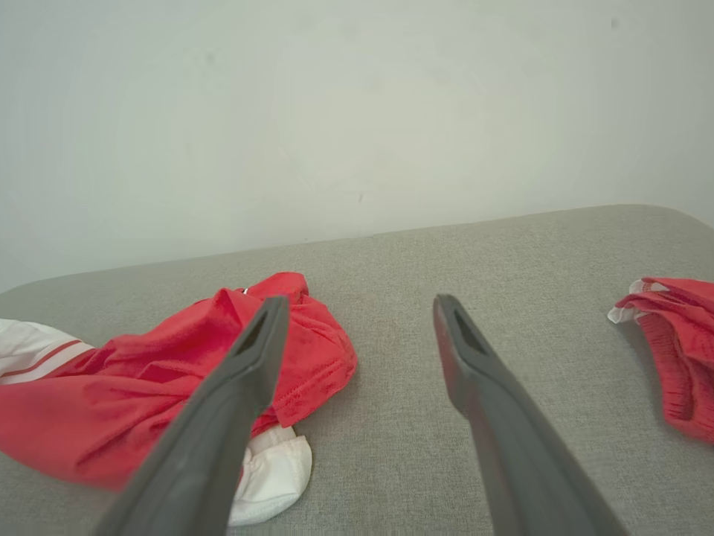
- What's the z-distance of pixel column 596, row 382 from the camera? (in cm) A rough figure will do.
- 25 cm
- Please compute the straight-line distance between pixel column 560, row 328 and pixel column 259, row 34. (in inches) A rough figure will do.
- 21 in
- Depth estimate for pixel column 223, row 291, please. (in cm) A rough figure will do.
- 24 cm
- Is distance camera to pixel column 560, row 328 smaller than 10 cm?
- no
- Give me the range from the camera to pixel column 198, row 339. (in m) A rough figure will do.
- 0.25 m
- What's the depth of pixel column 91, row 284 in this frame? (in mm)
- 516 mm
